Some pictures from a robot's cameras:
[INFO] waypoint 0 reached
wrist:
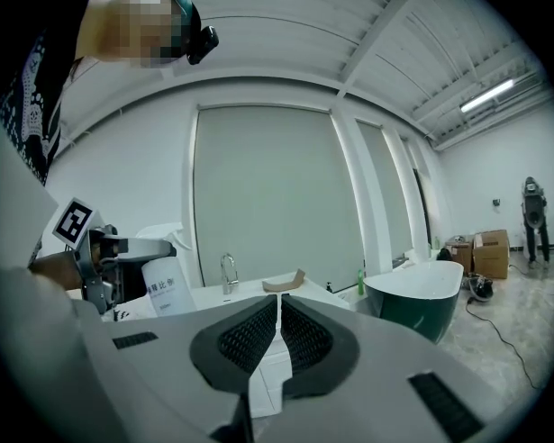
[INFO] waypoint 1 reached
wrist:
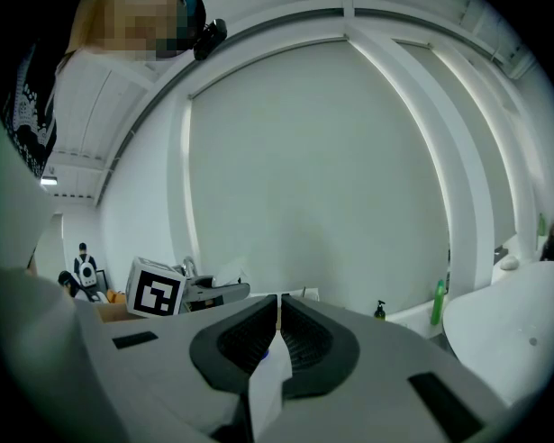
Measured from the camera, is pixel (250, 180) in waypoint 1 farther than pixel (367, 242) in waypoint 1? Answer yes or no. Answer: yes
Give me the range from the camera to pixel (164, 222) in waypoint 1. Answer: Pixel (164, 222) in waypoint 1 sits about 27.3 inches away.
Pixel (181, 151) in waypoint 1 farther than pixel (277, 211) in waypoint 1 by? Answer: 6.0 inches.
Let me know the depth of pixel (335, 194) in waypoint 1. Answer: It's 24.2 inches away.
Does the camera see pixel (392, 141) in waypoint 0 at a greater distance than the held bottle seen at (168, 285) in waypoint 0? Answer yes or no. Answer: yes
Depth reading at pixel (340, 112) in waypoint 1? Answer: It's about 23.2 inches away.
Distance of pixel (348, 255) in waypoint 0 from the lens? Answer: I'd say 48.2 inches.
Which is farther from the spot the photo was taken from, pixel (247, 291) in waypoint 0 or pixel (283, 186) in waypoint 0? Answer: Pixel (283, 186) in waypoint 0 lies farther out.
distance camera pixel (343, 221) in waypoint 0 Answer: About 49.1 inches.
